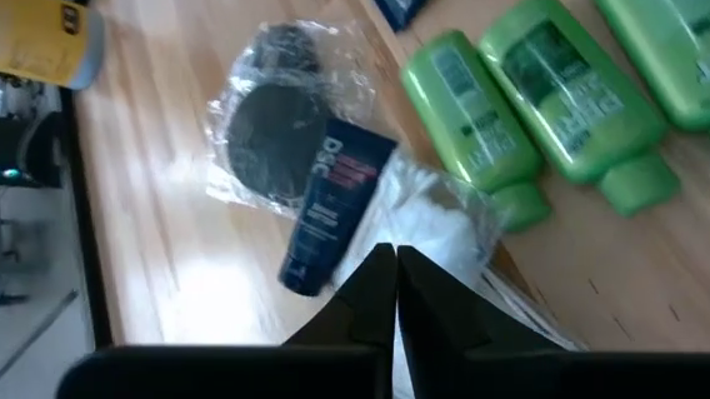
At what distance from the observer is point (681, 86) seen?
13.5 centimetres

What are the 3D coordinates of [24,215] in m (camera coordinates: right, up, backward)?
(-2.863, -0.140, -3.481)

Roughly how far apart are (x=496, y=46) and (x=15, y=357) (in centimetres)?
450.4

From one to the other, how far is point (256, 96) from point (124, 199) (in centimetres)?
25.5

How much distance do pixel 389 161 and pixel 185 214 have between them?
22.1cm

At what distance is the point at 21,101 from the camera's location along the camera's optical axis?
11.282ft

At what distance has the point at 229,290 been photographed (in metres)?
0.31

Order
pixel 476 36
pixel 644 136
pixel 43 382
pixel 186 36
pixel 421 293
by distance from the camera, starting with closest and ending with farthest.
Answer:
pixel 421 293
pixel 644 136
pixel 476 36
pixel 186 36
pixel 43 382

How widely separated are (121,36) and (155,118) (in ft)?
0.49

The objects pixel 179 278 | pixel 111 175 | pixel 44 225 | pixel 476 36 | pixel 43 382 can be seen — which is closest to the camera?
pixel 476 36

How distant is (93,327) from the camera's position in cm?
42.4

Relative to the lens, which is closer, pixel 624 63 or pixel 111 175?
pixel 624 63

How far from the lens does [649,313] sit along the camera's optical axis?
15.4 centimetres

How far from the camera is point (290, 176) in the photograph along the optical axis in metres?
0.26

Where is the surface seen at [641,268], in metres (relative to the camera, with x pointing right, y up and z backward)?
(0.112, -0.027, -0.156)

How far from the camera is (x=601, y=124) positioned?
0.486 feet

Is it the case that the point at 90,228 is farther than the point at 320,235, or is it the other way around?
the point at 90,228

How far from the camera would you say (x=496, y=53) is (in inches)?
6.94

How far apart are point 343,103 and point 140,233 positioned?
0.28m

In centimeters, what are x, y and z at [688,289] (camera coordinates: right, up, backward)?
(12.3, -3.3, -14.8)

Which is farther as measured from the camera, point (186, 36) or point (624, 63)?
point (186, 36)

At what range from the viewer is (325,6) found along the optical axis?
277 mm
